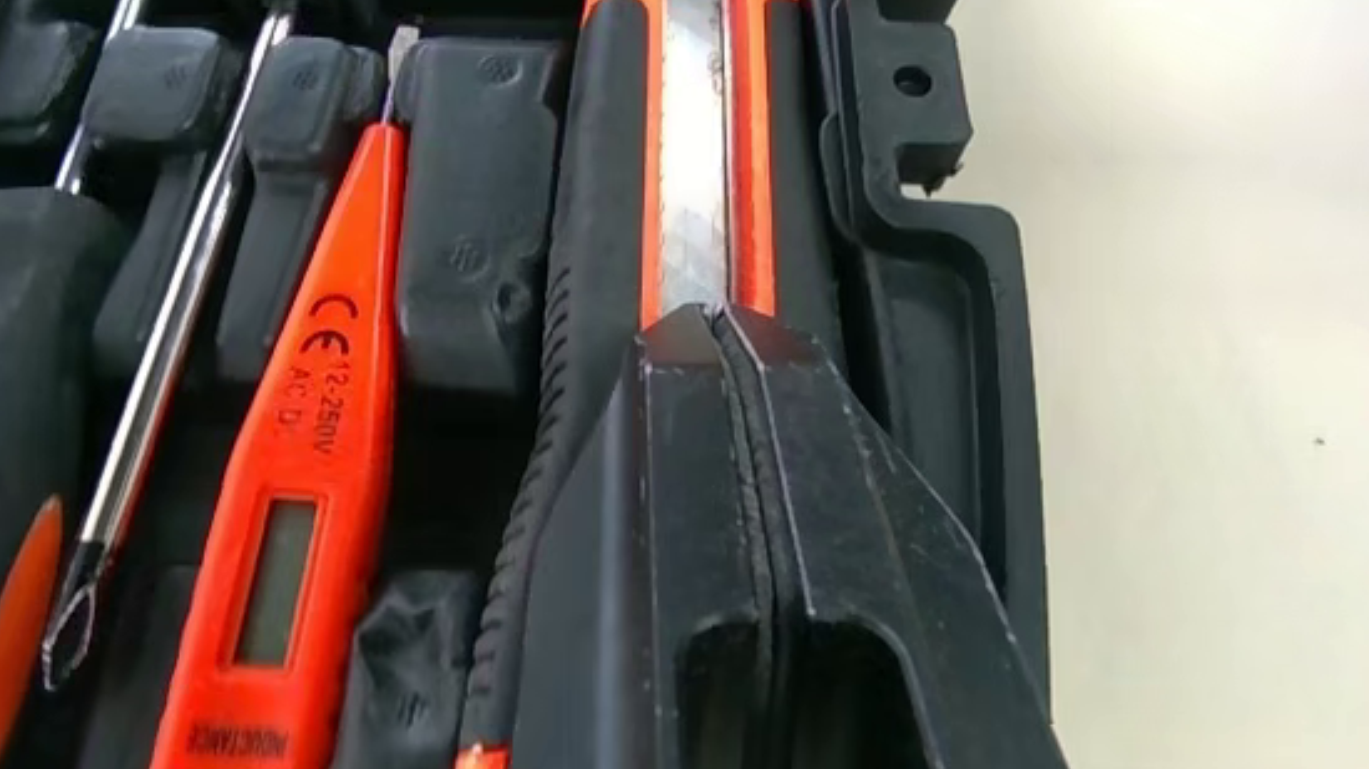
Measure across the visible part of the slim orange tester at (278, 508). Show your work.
Physical size: about 1.7 cm
Opposite edges: (223, 494), (380, 534)
Size in pixels = sqrt((380 - 223)^2 + (534 - 494)^2) = 162 px
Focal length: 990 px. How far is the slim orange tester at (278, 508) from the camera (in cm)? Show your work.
Distance from the camera = focal length * physical size / size in pixels = 990 * 1.7 / 162 = 10.4 cm
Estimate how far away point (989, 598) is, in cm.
6.2
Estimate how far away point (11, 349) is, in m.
0.115
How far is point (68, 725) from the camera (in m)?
0.105
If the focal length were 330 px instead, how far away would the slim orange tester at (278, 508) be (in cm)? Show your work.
Distance from the camera = focal length * physical size / size in pixels = 330 * 1.7 / 162 = 3.5 cm
